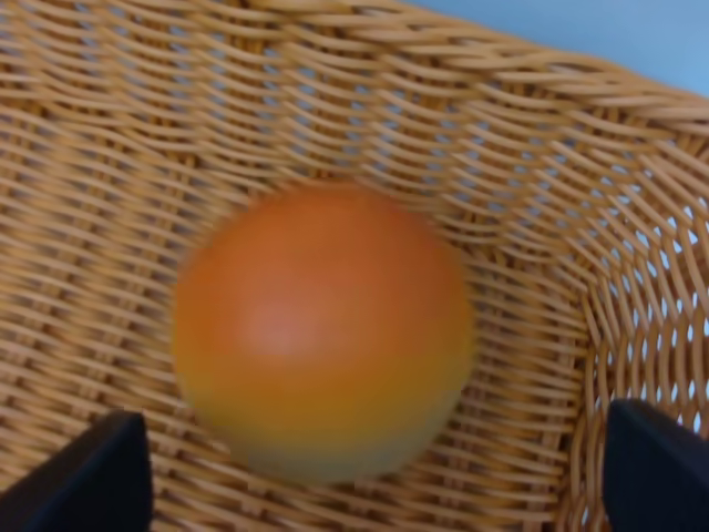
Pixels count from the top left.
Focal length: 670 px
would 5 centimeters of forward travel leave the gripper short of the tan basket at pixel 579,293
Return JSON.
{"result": true}

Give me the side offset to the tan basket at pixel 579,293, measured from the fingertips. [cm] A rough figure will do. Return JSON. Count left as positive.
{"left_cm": -7}

